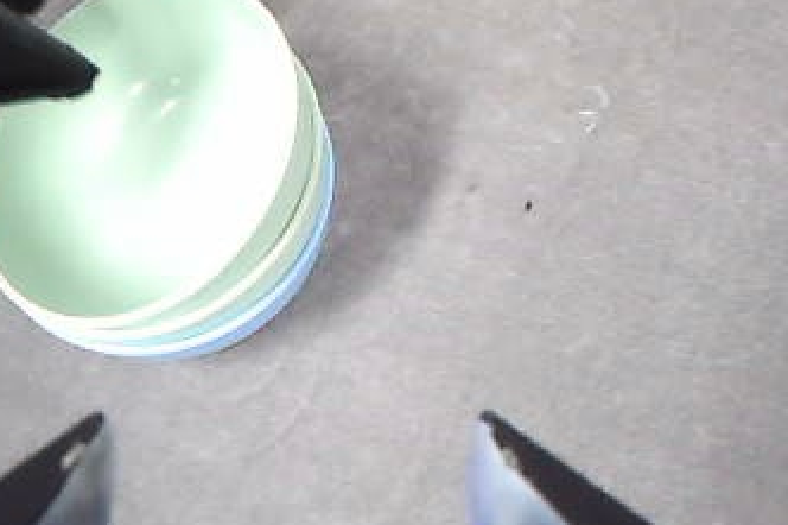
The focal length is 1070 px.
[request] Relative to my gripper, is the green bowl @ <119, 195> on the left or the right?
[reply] left
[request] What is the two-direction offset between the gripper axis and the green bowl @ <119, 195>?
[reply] Left: 2.8 inches and down: 2.8 inches
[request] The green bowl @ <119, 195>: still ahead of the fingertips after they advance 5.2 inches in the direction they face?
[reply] Yes
